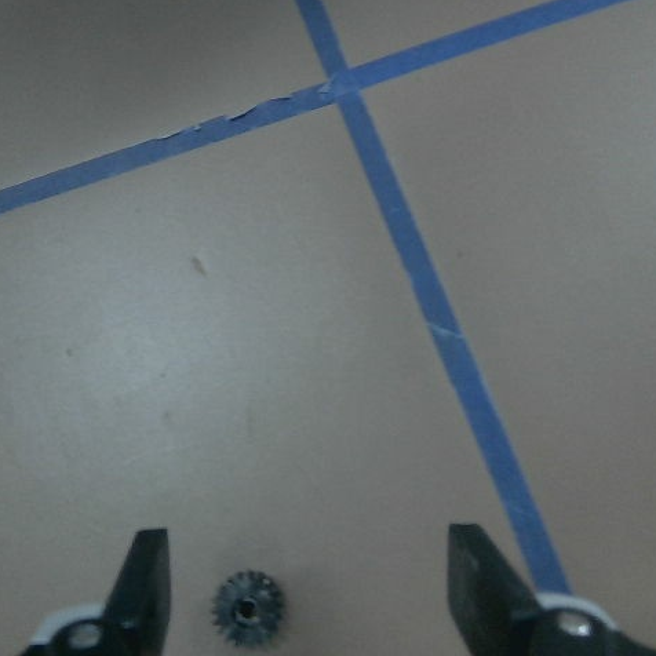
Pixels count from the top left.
How much does the wrist need to advance for the fingertips to be even with the small dark gear? Roughly is fine.
~40 mm
Would the gripper have to move left or right to meet the small dark gear?
left
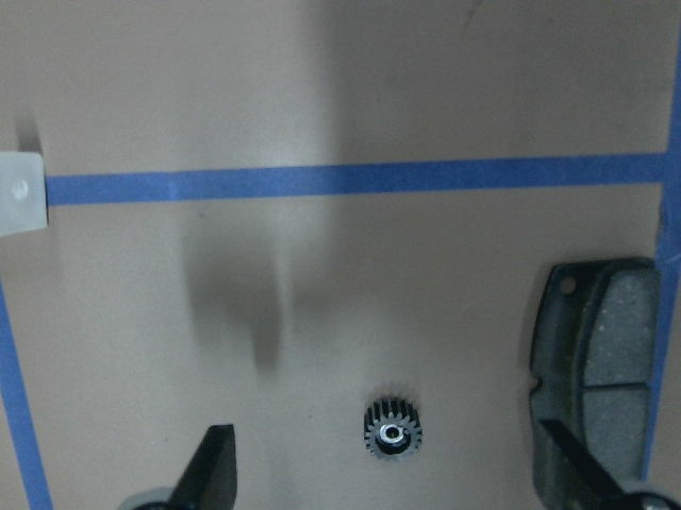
How much does the wrist need to advance for the fingertips to be even with the small dark gear? Roughly is fine.
~27 mm
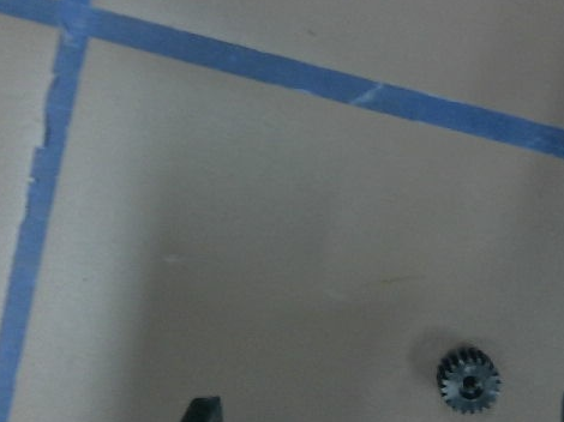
How much does the wrist need to advance for the fingertips to be even with the small dark gear at pixel 468,375? Roughly is fine.
~33 mm
